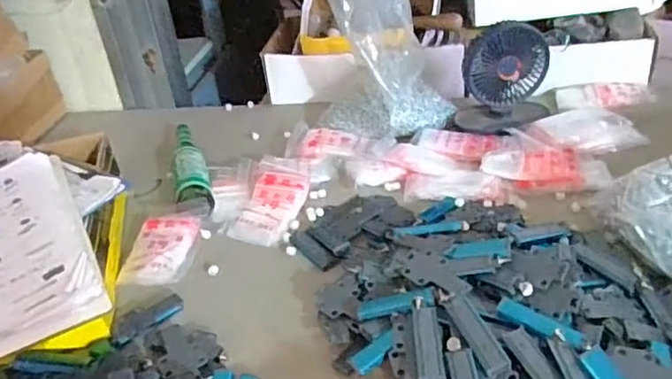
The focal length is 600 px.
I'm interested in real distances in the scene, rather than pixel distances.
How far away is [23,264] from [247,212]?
0.29 meters

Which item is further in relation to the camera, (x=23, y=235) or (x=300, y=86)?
(x=300, y=86)

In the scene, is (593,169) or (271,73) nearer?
(593,169)

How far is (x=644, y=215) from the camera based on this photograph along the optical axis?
0.61 meters

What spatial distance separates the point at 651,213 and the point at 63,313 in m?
0.56

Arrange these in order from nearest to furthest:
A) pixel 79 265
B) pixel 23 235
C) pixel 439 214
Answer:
pixel 79 265 < pixel 23 235 < pixel 439 214

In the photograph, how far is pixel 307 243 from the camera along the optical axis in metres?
0.72

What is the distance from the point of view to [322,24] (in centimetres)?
113.5

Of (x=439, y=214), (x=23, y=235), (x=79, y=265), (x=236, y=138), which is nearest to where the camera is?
(x=79, y=265)

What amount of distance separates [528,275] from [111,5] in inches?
31.99

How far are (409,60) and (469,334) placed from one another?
505 millimetres

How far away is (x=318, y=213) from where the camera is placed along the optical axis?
778 mm

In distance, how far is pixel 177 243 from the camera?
739mm

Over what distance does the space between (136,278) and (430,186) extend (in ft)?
1.25

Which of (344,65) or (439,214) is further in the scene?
(344,65)

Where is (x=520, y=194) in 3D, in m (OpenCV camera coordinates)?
(0.235, 0.006, 0.770)

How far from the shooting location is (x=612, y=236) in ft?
2.21

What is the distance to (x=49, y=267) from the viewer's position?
53.6 cm

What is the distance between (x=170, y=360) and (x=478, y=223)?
0.37m

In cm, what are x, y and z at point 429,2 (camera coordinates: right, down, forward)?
(16.4, -32.9, 106.2)

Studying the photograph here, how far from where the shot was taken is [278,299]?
66.1cm

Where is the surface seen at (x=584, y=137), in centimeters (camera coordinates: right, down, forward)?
(34.5, -7.2, 84.0)

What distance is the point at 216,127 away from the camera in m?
1.01
